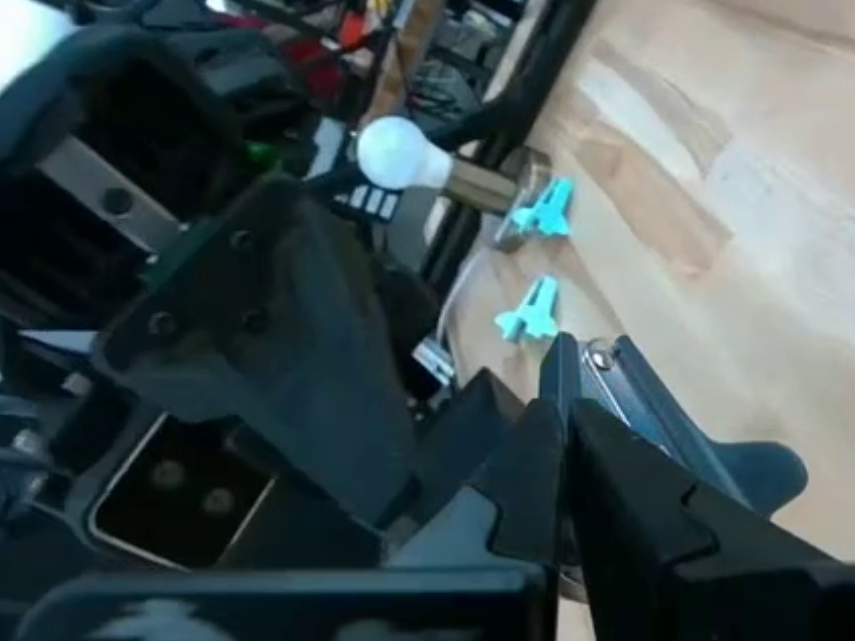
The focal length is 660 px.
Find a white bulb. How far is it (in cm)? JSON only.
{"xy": [403, 162], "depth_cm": 53.7}
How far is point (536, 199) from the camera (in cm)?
55.4
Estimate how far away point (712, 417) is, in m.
0.32
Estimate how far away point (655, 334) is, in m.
0.38
